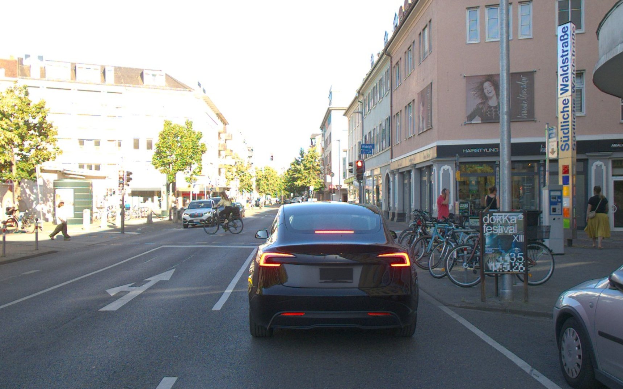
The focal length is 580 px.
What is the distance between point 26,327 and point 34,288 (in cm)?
379

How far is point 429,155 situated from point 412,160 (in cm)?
404

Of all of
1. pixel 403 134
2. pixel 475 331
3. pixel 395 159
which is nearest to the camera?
pixel 475 331

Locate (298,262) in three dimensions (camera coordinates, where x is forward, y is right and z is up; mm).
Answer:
(5678, -127, -629)

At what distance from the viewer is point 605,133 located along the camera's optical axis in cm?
2513

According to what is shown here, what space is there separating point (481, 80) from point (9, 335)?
78.5ft

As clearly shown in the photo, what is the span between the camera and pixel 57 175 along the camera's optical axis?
140 ft

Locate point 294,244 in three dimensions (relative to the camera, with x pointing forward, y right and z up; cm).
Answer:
(579, -17, -48)

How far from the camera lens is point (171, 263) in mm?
13901

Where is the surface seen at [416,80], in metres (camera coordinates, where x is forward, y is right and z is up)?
(32.05, 5.76, 5.96)

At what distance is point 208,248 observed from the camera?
1800cm

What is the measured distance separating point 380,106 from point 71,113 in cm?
5002

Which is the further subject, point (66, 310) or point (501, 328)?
point (66, 310)

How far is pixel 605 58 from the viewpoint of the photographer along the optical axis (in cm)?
1015

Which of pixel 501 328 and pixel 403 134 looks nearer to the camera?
pixel 501 328

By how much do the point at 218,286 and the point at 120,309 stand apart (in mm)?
2388

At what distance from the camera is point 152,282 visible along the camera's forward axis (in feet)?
35.0

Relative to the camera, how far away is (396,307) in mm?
5677

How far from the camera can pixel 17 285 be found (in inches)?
433

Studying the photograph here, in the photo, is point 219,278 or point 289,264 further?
point 219,278

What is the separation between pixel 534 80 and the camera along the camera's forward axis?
85.6ft

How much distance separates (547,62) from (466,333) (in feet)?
73.2

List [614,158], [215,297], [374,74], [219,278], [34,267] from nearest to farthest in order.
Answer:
[215,297] < [219,278] < [34,267] < [614,158] < [374,74]
